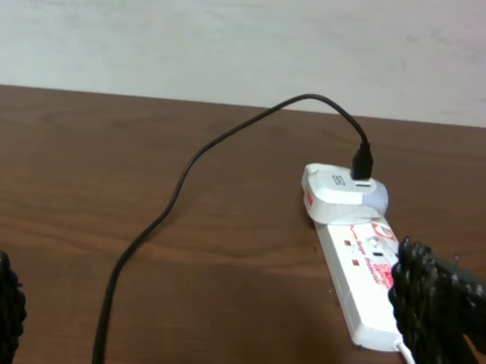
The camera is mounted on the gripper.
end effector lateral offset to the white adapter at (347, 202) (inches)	right by 5.0
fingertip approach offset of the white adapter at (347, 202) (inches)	8.2
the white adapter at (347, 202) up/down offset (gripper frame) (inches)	down by 4.1
